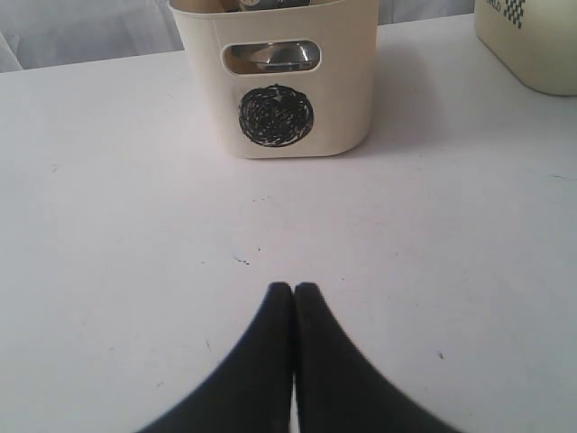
**Estimate the distance from the camera to the circle bin at (343, 100). Report lengths in centimeters. No need to be exact. Write numbers in words.**
thirty-eight centimetres

**need distance the spot at pixel (325, 385) to the circle bin at (343, 100)
Report lengths in centimeters. No need to be exact. Write numbers in words.**
thirty-three centimetres

**Camera-to-spot at pixel (416, 393) range? Report lengths in centimeters. No need to be exact. Write numbers in words.**
twenty-four centimetres

**Which of these is closer to the viewer: the spot at pixel (325, 385) or the spot at pixel (173, 92)?**
the spot at pixel (325, 385)

**what is distance of the spot at pixel (232, 46) to the camera
Report lengths in centimeters. No need to be exact. Write numbers in words.**
thirty-five centimetres

**What is the distance between the camera and the spot at pixel (266, 104)? Report lengths in centimeters. No need to be exact. Write numbers in words.**
thirty-eight centimetres

